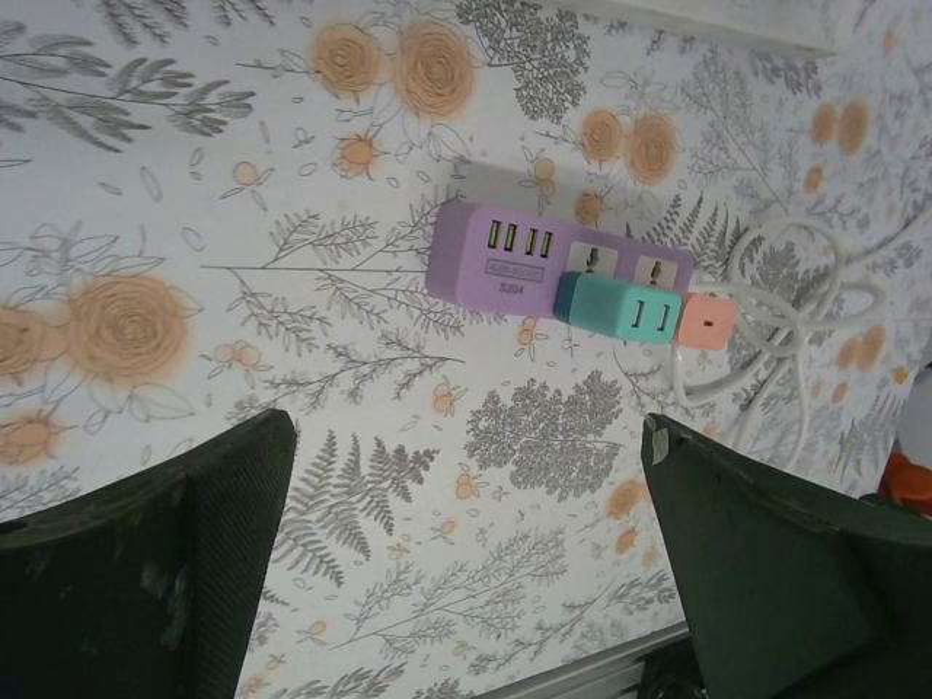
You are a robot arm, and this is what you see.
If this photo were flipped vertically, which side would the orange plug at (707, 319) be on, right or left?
right
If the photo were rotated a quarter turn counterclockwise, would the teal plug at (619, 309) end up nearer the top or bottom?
top
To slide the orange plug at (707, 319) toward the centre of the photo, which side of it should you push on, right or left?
right
